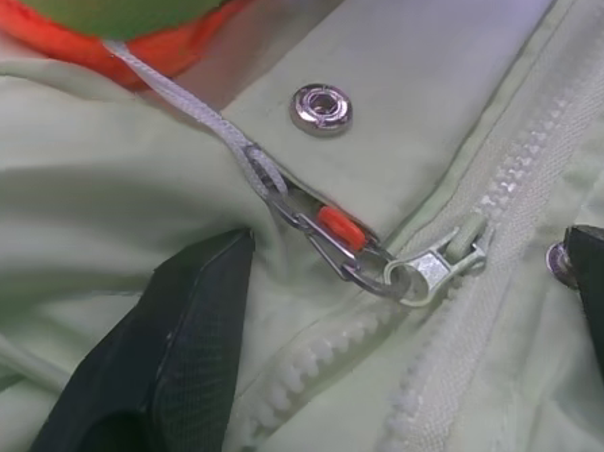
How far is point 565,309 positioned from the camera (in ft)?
0.313

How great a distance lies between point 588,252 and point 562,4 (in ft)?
0.252

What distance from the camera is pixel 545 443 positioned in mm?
82

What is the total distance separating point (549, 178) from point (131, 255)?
8.2 centimetres

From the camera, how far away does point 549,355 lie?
0.300 feet

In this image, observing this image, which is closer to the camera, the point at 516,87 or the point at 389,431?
the point at 389,431

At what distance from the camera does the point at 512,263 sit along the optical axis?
98 millimetres

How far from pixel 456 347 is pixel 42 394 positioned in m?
0.066

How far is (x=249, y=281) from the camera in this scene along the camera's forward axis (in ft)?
0.325

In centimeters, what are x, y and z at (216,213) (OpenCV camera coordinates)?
(-1.5, -0.2, 9.8)

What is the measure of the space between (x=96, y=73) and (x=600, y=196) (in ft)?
0.336

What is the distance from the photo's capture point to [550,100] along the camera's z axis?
0.372 feet

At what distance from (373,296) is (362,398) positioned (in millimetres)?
19

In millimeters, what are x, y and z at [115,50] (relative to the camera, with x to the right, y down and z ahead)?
(-32, -30, 93)

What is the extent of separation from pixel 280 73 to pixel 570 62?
68 mm

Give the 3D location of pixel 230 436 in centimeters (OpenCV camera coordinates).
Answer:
(-1.1, 3.4, 8.9)

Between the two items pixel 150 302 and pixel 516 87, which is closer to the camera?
pixel 150 302

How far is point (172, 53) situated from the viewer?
10.1 centimetres

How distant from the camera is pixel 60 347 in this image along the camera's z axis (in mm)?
90

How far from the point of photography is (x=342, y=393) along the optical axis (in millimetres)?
90
